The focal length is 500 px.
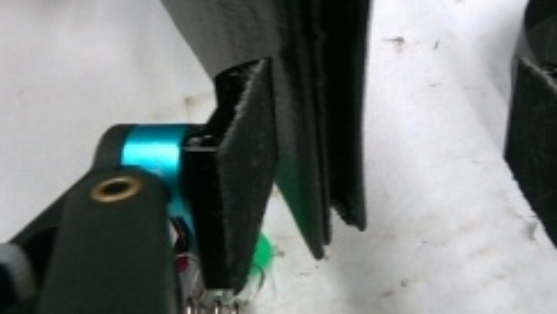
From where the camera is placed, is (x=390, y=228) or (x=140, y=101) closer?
(x=390, y=228)

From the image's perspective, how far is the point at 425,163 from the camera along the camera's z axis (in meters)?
0.214

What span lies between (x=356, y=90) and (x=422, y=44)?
6.71 inches

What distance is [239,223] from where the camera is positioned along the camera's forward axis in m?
0.086

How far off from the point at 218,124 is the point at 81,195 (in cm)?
2.3

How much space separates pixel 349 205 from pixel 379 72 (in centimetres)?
13.6

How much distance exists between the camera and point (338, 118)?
0.405 ft

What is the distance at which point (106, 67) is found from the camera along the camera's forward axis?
28.1cm

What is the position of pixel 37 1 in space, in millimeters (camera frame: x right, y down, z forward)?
(-149, -99, 332)

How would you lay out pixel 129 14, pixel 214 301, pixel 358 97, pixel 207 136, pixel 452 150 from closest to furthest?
pixel 207 136 → pixel 358 97 → pixel 214 301 → pixel 452 150 → pixel 129 14

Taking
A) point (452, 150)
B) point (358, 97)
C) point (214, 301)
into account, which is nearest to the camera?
point (358, 97)

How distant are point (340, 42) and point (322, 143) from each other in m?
0.027

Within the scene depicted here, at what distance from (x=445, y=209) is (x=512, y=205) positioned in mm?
28

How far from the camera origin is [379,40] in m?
0.274

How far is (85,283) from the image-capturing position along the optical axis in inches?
2.37

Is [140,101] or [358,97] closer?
[358,97]

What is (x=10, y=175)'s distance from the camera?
23.7 cm

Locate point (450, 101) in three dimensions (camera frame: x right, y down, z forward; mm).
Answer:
(85, -27, 237)

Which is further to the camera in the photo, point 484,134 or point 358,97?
point 484,134

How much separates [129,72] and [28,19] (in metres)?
0.092

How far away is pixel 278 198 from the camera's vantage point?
21.3cm

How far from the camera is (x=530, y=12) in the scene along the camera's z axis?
24.5 cm

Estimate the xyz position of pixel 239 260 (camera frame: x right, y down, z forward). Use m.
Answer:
(-0.006, 0.017, 0.087)
